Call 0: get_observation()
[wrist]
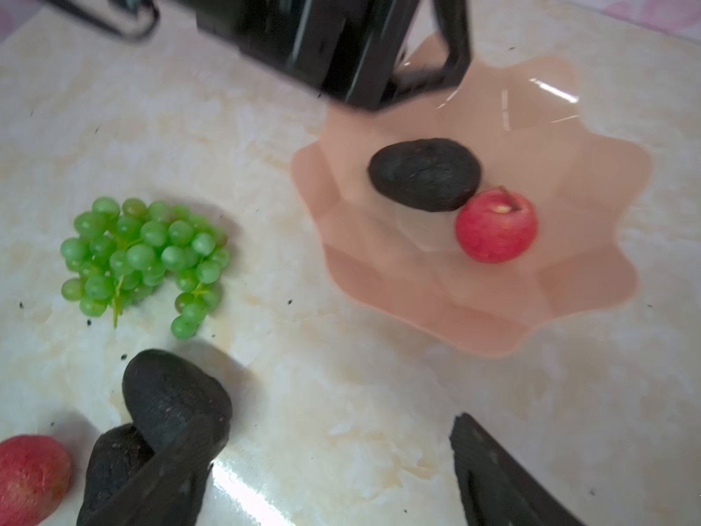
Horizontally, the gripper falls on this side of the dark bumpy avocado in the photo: left
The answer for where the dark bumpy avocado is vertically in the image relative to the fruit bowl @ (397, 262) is up.
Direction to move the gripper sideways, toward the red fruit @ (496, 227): right.
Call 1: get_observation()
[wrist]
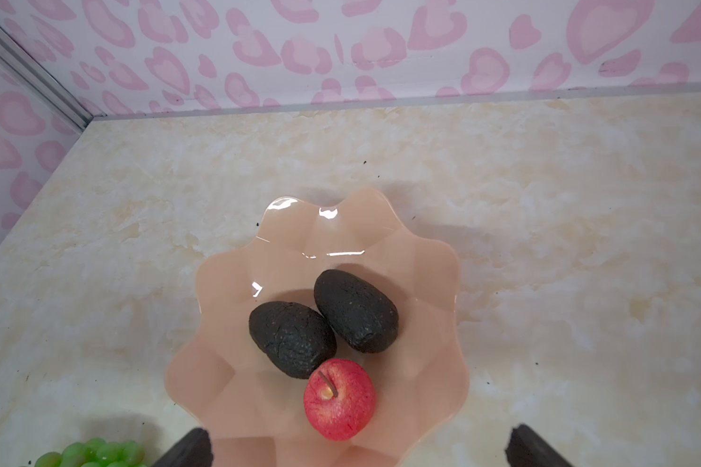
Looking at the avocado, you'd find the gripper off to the right in this shot.
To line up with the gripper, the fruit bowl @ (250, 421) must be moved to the right in this image.
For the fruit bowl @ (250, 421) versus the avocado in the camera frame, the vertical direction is down.
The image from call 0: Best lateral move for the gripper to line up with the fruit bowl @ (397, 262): right.
